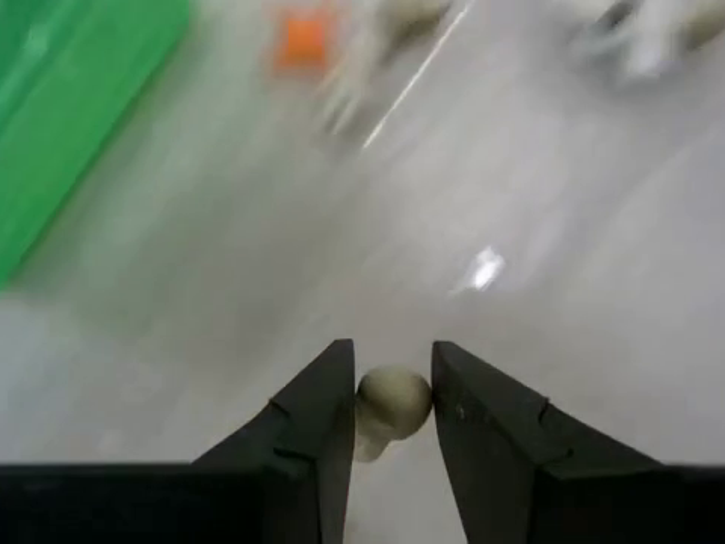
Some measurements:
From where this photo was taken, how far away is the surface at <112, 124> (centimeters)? 16
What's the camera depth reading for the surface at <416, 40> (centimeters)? 16
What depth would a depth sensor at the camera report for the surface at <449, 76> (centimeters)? 16
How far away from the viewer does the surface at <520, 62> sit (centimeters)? 16
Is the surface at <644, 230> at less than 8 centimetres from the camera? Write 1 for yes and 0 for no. 0
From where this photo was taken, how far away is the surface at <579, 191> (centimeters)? 16
